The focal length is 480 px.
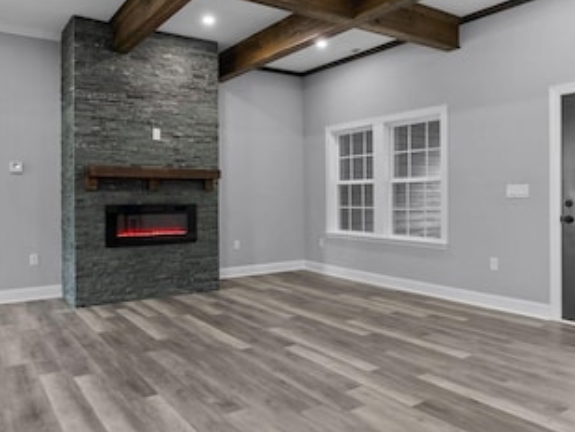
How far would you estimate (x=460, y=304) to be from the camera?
16.5ft

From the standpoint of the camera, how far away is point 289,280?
6437 mm

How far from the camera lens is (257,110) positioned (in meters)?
6.86

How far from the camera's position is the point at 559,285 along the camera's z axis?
4.34m

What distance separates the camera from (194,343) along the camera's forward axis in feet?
12.3

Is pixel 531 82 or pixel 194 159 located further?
pixel 194 159

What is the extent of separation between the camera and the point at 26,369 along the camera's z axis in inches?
127

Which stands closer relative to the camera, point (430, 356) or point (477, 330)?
point (430, 356)

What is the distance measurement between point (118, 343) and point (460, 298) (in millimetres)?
3448

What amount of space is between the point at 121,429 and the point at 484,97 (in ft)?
14.3

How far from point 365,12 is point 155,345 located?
10.8 ft

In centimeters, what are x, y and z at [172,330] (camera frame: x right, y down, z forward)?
(-99, 97, 412)

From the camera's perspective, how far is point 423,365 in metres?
3.25

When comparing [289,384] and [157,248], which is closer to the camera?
[289,384]

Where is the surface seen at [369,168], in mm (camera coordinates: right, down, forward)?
(1092, -653, 6406)

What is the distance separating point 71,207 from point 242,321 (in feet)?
7.34

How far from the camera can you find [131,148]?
5.27 m

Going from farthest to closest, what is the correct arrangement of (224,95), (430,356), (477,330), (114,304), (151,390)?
(224,95) → (114,304) → (477,330) → (430,356) → (151,390)

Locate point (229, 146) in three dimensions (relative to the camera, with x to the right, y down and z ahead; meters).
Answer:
(-0.82, -0.99, 6.63)

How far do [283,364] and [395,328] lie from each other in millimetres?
1266

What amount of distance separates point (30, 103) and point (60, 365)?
3.35 meters

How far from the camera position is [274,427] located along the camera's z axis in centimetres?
242

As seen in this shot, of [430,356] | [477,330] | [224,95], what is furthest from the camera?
[224,95]
